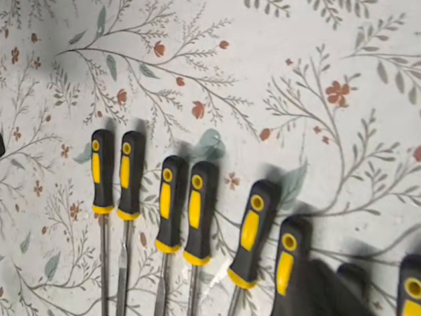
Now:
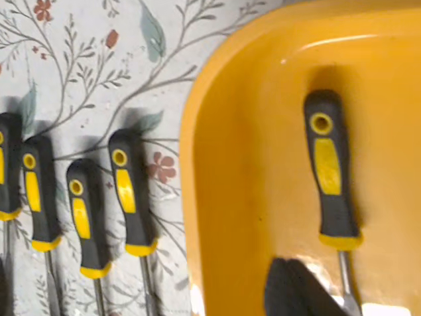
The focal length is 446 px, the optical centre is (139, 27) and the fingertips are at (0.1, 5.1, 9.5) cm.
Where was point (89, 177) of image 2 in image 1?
[362, 290]
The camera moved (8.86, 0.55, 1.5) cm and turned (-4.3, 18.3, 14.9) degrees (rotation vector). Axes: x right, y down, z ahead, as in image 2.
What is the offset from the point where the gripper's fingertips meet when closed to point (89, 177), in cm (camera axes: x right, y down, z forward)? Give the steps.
Match in image 1: (362, 290)
Lens distortion: small
Corrected for the turn = (362, 290) rotated by (4.3, -18.3, -14.9) degrees = (246, 182)
Shift in x = 246 - 89 = 157 px
Pixels from centre = 246 - 139 = 107 px
Depth = (focal length * move right - pixels from centre * move ahead) / shift = (446 * 8.86 - 107 * 1.5) / 157 = (3951.56 - 160.5) / 157 = 3791.06 / 157 = 24.1 cm
Right of the camera ~ -2.7 cm
Down from the camera ~ 7.6 cm
From the fingertips = (right, down, depth) - fingertips = (-2.7, 7.6, 24.1) - (0.1, 5.1, 9.5) = (-2.8, 2.5, 14.6) cm
Is that point where the fingertips would close? no
